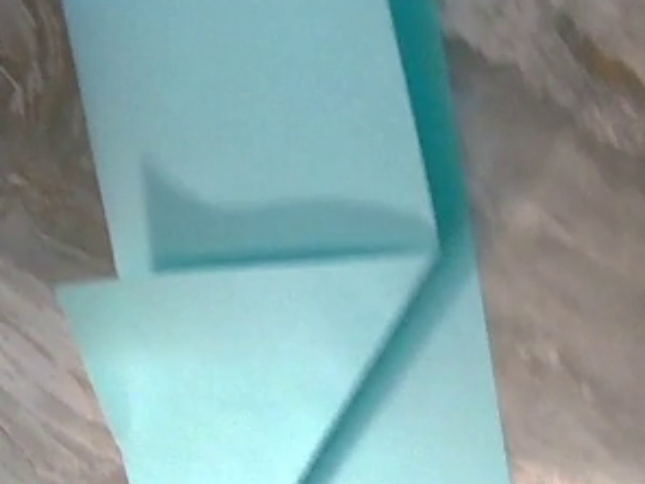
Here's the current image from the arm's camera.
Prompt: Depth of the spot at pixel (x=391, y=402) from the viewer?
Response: 6.1 in

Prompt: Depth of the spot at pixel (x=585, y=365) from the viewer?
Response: 5.0 in

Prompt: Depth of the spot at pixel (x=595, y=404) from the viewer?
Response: 5.0 in

